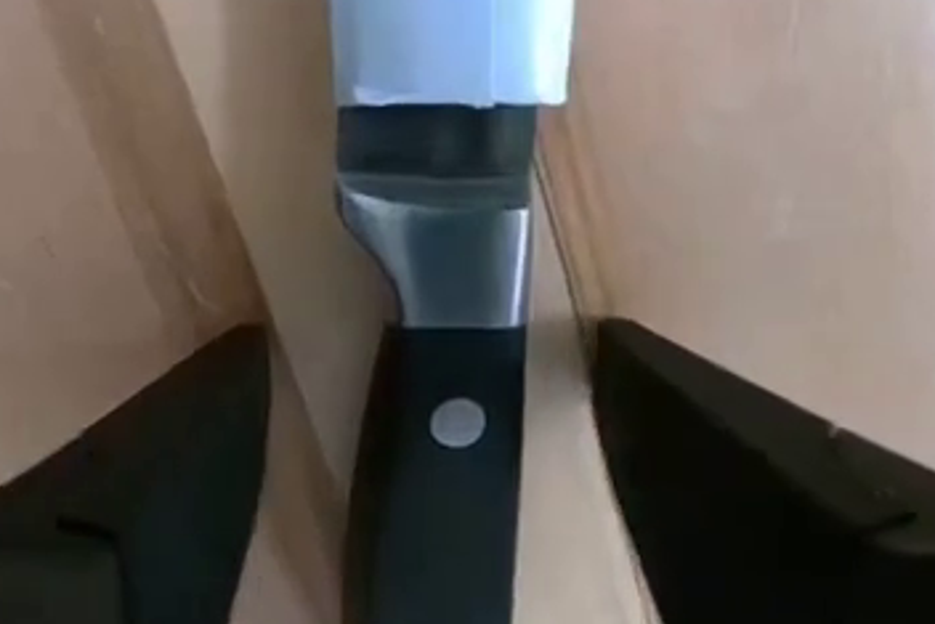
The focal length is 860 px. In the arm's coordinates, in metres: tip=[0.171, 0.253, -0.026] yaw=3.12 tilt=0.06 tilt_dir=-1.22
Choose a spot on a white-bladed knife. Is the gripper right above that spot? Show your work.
White-bladed knife: at (436, 431)
Going straight down, the gripper lands at: (443, 354)
Offset right in the picture ~ -0.002 m
Offset up in the picture ~ 0.004 m
Picture right, in the arm's axes = (cos(yaw), sin(yaw)) = (cos(3.12), sin(3.12)) = (-1.000, 0.022)
Picture up, in the arm's axes = (-sin(yaw), cos(yaw)) = (-0.022, -1.000)
Move = offset right * picture right + offset up * picture up = -0.002 * (-1.000, 0.022) + 0.004 * (-0.022, -1.000) = (0.002, -0.004) m
New position = tip + move = (0.171, 0.253) + (0.002, -0.004) = (0.173, 0.249) m
Distance to move = sqrt(0.002**2 + (-0.004)**2) = 0.004 m
Lined up (within 0.02 m)? 0.004 < 0.02, so yes
